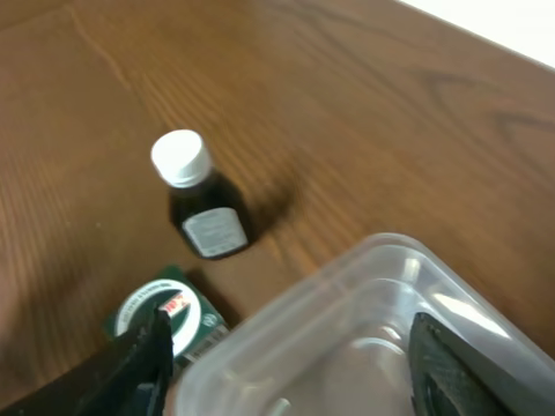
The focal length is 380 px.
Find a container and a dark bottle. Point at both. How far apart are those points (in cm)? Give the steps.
Container: at (310, 362), depth ≈ 24.8 cm
Dark bottle: at (209, 215), depth ≈ 24.8 cm
Difference in the image plane ≈ 11.8 cm
Depth difference = 24.8 - 24.8 = 0.0 cm
Total distance = sqrt(difference in the image plane^2 + depth difference^2) = sqrt(11.8^2 + 0.0^2) = 11.8 cm
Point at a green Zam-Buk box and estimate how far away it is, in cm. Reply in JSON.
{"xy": [169, 294], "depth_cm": 25.7}
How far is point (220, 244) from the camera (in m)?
0.280
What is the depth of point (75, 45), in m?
0.516
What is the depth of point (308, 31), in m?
0.473
